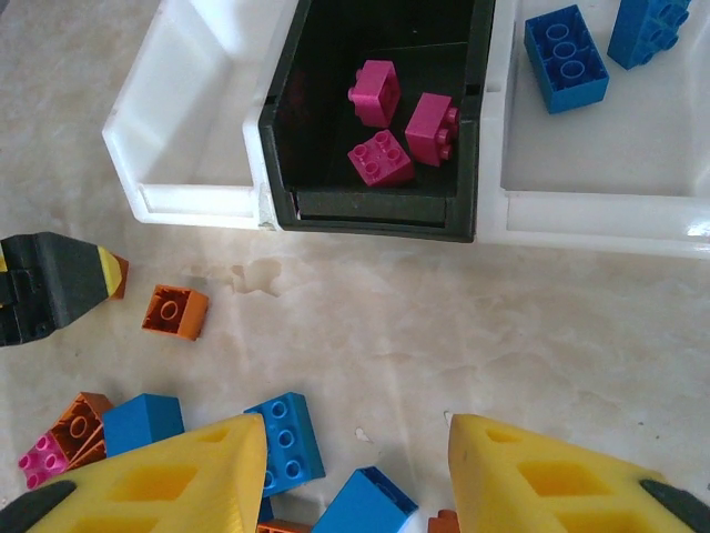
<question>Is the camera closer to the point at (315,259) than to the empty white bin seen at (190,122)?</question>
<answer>Yes.</answer>
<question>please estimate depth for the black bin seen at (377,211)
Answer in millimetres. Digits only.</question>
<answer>250</answer>
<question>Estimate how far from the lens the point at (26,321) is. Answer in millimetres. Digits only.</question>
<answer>251</answer>
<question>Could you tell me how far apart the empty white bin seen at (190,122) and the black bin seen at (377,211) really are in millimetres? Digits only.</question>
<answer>198</answer>
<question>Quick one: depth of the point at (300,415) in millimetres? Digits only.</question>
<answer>245</answer>
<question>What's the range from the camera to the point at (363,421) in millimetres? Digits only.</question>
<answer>248</answer>
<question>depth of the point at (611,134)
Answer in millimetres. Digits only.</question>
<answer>260</answer>
